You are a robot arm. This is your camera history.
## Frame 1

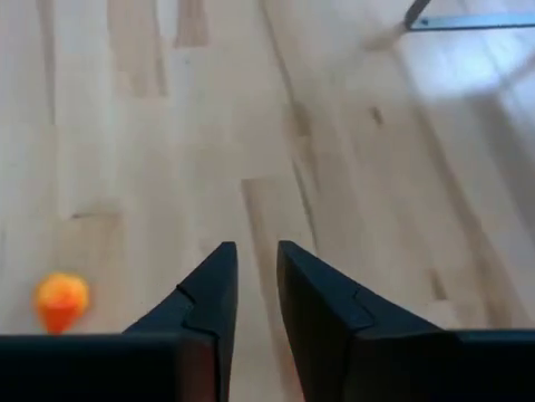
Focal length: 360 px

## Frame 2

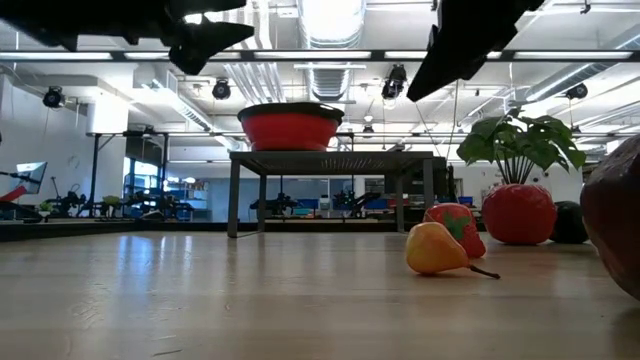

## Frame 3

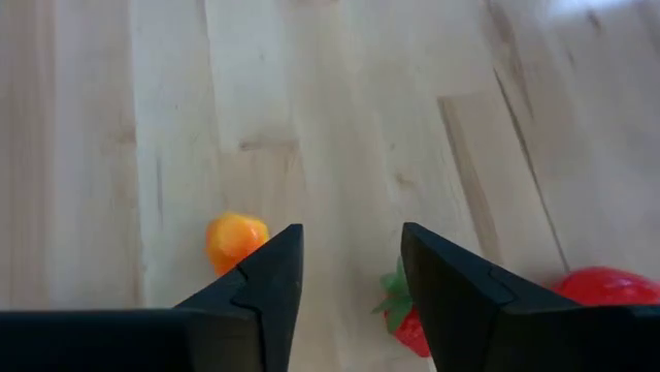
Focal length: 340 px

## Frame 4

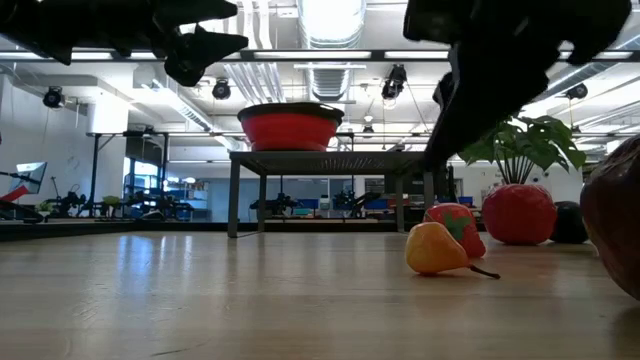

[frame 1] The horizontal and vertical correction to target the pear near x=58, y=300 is 10.8 cm to the left and 7.0 cm down.
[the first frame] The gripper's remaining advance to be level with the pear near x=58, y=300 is 7.6 cm.
